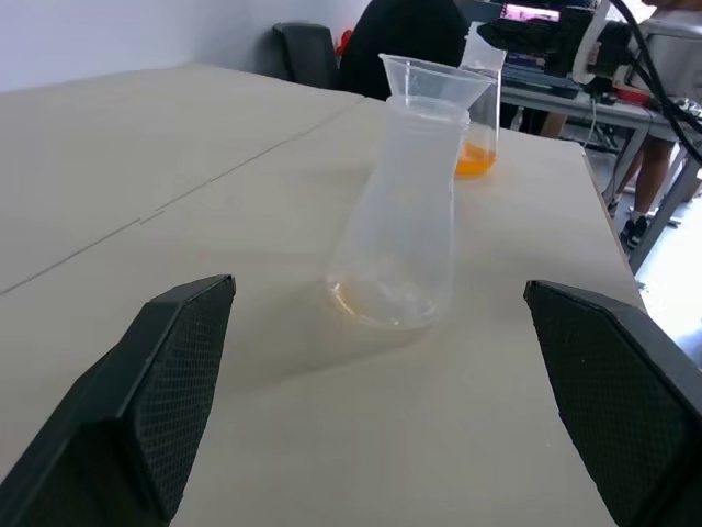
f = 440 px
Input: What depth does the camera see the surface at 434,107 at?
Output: 21.0 cm
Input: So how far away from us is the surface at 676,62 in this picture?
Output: 32.8 cm
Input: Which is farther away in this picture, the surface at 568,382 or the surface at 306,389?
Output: The surface at 306,389
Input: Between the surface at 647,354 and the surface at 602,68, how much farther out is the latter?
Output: 28.6 cm
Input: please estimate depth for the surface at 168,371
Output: 6.6 cm
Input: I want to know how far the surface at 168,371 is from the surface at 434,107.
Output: 18.5 cm
